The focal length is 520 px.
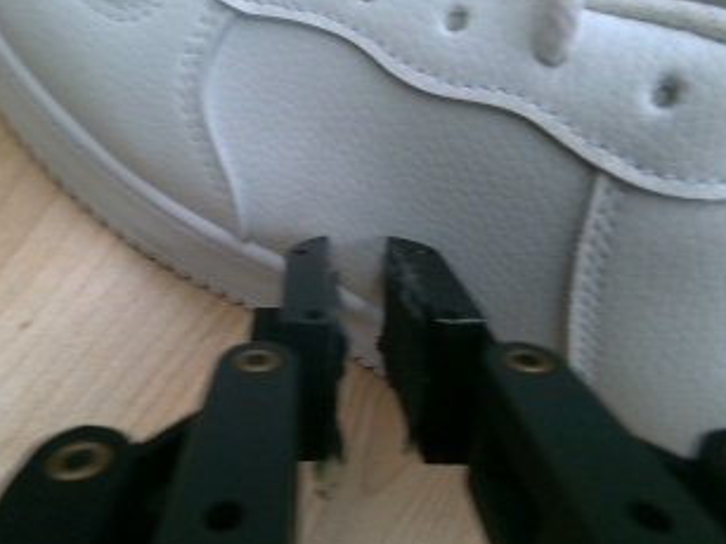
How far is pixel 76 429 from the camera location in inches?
2.34

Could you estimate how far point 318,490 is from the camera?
13.1cm

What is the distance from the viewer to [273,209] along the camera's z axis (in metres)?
0.107

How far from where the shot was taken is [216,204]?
0.357 feet

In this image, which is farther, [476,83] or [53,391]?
[53,391]

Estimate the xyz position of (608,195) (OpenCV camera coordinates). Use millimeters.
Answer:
(39, -12, 86)

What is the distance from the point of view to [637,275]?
0.298ft

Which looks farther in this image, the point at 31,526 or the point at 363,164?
the point at 363,164

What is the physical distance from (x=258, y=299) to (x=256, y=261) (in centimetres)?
1.6

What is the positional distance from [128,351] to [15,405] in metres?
0.028

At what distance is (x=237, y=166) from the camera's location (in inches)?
4.07

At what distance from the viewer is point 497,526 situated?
0.070 m

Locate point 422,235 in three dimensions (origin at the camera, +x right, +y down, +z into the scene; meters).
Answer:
(0.010, -0.006, 0.091)

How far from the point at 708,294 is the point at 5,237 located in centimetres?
15.1

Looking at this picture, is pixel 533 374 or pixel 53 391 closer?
pixel 533 374

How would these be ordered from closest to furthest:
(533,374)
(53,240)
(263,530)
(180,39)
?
(263,530)
(533,374)
(180,39)
(53,240)

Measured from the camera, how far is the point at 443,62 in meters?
0.086

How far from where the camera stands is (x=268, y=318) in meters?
0.082

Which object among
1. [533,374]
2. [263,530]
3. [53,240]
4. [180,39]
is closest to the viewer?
[263,530]

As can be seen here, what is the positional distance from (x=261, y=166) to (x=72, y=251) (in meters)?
0.062

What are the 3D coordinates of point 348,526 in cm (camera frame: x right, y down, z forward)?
(-0.4, 6.5, 13.1)

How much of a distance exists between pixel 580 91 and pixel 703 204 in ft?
0.084

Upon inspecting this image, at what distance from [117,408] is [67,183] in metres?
0.060
